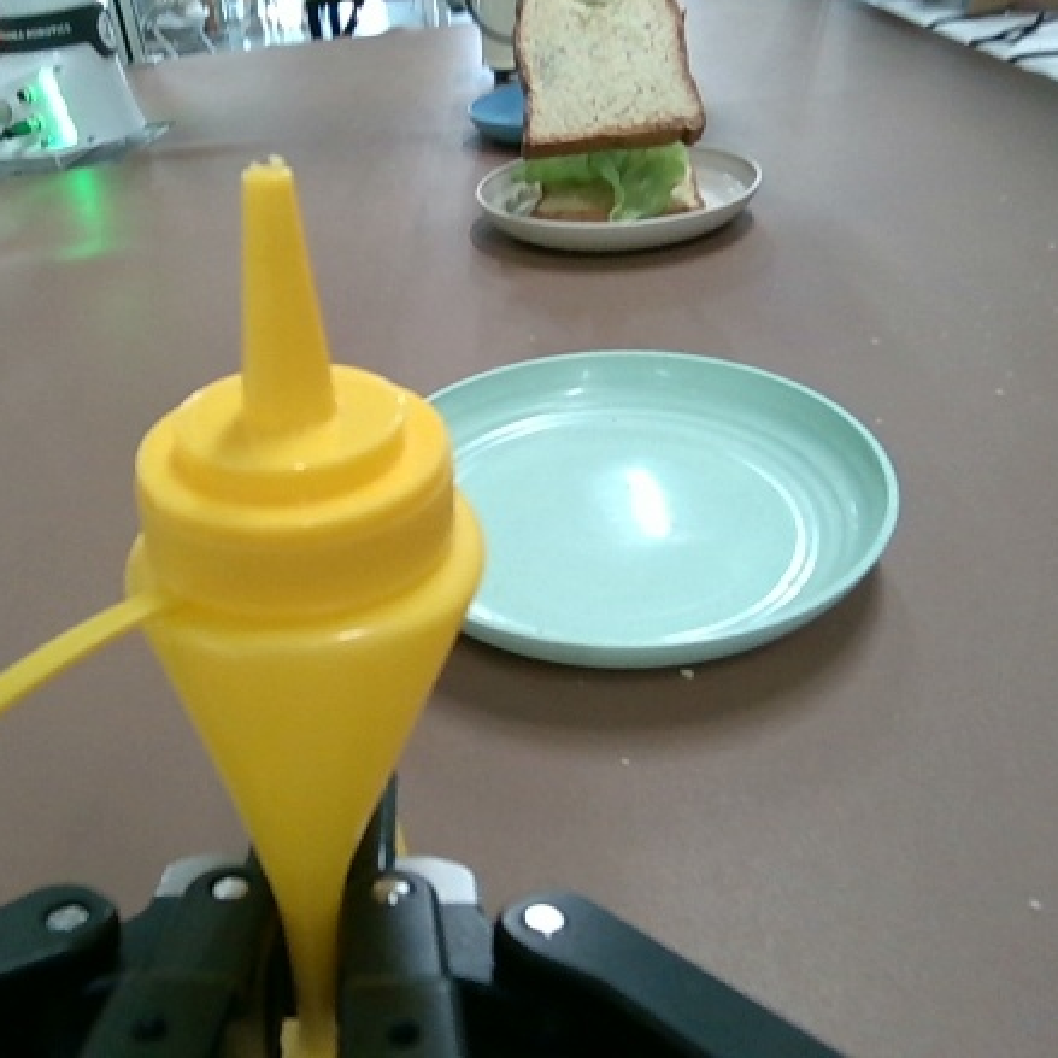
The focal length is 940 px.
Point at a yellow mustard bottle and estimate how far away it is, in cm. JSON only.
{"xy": [307, 550], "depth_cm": 9.2}
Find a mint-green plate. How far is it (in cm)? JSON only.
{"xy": [676, 504], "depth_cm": 36.5}
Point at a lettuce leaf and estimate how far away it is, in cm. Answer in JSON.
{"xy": [644, 177], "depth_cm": 61.8}
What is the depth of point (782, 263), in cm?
56.5
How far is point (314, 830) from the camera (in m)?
0.11
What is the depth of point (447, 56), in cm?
131.1
